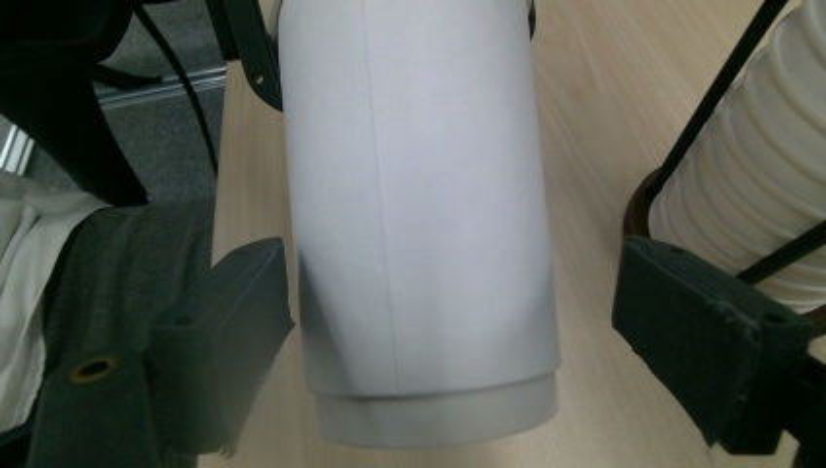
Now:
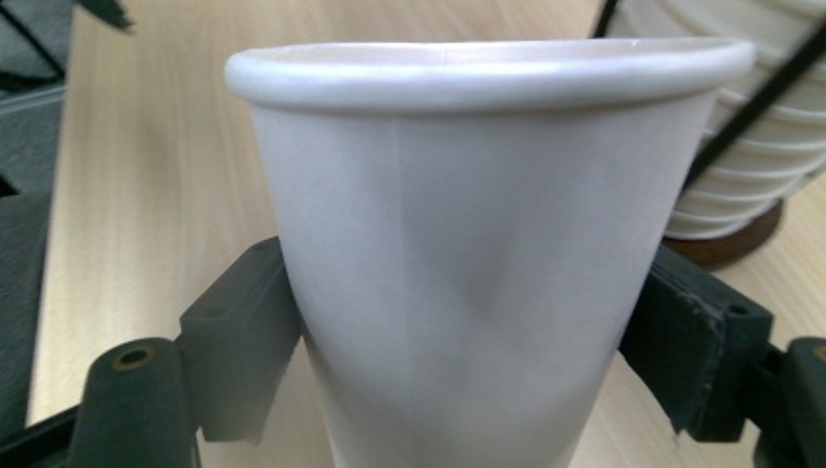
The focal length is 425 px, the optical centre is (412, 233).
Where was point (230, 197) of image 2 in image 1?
hidden
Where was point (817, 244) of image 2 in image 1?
out of view
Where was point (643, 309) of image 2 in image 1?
on the gripper
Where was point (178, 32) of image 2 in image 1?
hidden
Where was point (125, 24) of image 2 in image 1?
moved
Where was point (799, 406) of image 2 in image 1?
on the gripper
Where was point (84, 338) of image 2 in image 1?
hidden
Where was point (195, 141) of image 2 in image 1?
hidden
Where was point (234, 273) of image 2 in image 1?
on the gripper
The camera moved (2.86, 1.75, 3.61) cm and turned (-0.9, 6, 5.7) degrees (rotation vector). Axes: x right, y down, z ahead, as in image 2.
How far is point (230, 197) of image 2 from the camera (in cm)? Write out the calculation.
In image 1: hidden, so can't triangulate
Estimated depth ~ 20.1 cm
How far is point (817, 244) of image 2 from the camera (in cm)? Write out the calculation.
In image 1: out of view, so can't triangulate
Estimated depth ~ 19.1 cm
